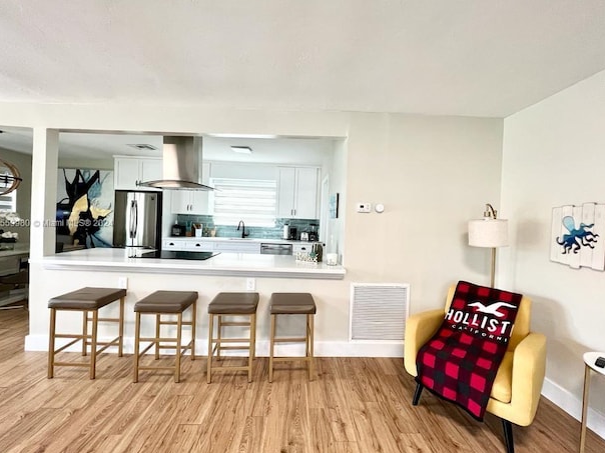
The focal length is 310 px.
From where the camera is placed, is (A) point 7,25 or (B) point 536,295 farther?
(B) point 536,295

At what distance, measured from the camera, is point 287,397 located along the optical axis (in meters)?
2.28

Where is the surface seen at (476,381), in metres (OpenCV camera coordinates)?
(1.05, 0.94, 1.88)

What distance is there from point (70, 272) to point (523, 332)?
382 centimetres

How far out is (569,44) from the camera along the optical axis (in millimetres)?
1683

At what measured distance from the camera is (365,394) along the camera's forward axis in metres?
2.36

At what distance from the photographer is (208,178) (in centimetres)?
545

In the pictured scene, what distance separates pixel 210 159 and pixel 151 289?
303cm

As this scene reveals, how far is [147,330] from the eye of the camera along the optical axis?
292 cm

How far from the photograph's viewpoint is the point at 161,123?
2.87m

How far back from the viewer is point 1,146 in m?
4.58

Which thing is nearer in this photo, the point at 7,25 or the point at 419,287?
the point at 7,25

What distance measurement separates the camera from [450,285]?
2.96 metres

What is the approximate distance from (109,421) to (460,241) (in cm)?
308

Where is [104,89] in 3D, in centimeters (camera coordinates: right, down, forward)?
(-159, -110, 248)

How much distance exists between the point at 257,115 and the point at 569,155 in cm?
248

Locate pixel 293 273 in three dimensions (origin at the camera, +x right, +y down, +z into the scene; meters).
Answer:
(-0.08, 0.43, 2.86)

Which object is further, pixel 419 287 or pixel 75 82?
pixel 419 287

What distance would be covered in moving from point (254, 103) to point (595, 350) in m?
3.08

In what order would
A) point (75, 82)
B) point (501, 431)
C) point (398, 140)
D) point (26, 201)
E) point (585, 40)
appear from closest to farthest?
point (585, 40)
point (501, 431)
point (75, 82)
point (398, 140)
point (26, 201)

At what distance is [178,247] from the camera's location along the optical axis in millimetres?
5186

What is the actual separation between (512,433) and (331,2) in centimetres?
255

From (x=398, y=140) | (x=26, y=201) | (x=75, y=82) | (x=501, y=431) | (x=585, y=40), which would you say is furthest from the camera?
(x=26, y=201)
